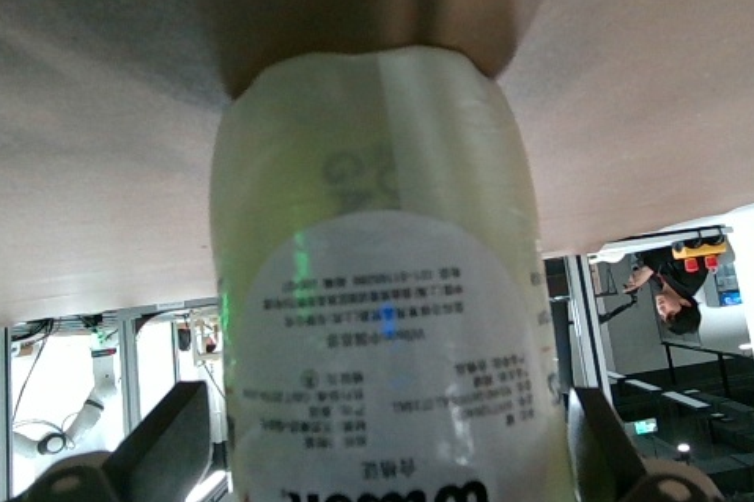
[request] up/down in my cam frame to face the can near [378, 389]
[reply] Up.
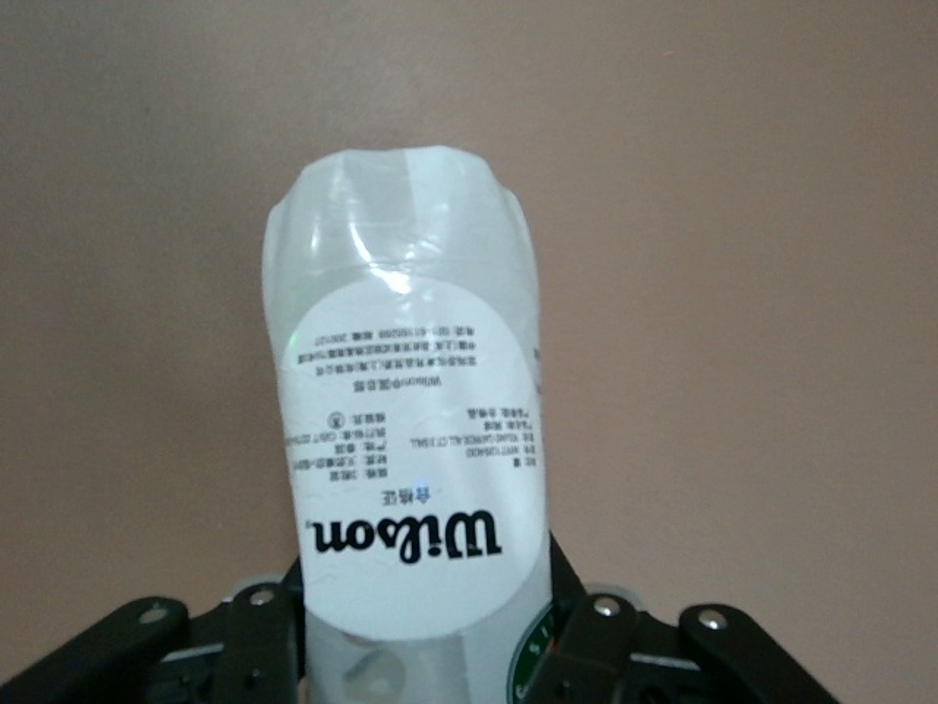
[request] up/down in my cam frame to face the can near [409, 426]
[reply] Up.
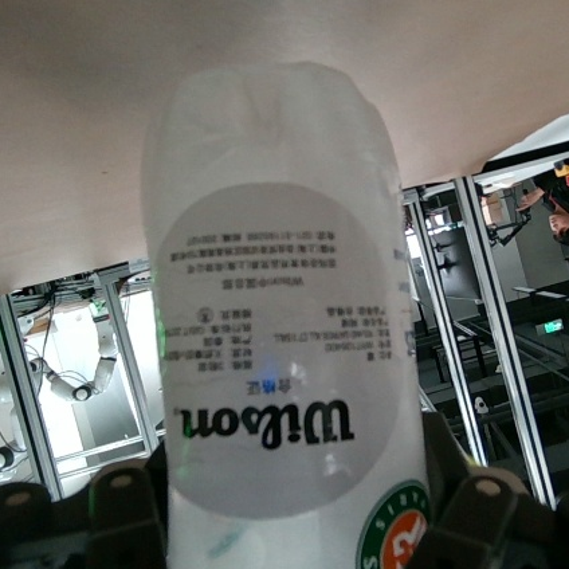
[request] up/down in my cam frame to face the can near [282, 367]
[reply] Up.
